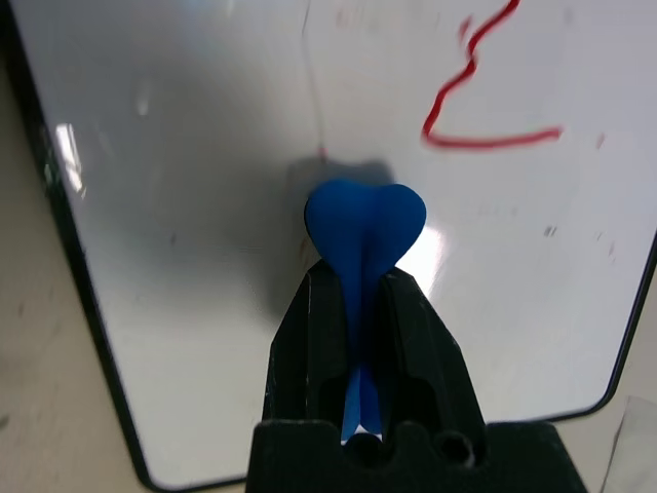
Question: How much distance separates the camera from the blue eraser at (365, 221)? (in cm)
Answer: 11.2 cm

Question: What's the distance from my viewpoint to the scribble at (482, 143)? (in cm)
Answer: 12.3 cm

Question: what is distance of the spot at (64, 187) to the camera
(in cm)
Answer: 10.6 cm

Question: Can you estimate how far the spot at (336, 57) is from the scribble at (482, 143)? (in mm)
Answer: 52 mm

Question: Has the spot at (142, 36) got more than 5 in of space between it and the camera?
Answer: No

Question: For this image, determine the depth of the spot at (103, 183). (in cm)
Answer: 10.8 cm

